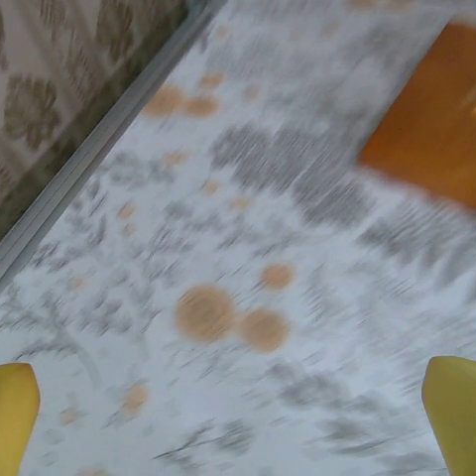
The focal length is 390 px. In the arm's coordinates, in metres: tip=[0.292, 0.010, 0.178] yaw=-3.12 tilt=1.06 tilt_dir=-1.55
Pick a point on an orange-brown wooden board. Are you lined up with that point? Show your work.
Orange-brown wooden board: pixel (457, 129)
Going straight down, the gripper lands at: (230, 449)
Offset right in the picture ≈ 0.182 m
Offset up in the picture ≈ 0.215 m
Picture right, in the arm's axes = (cos(yaw), sin(yaw)) = (cos(-3.12), sin(-3.12)) = (-1.000, -0.022)
Picture up, in the arm's axes = (-sin(yaw), cos(yaw)) = (0.022, -1.000)
Move = offset right × picture right + offset up × picture up = 0.182 × (-1.000, -0.022) + 0.215 × (0.022, -1.000) = (-0.177, -0.219) m
New position = tip + move = (0.292, 0.010) + (-0.177, -0.219) = (0.115, -0.209) m
Length of the move = √((-0.177)² + (-0.219)²) = 0.282 m
Lined up (within 0.02 m)? 0.282 ≥ 0.02, so no
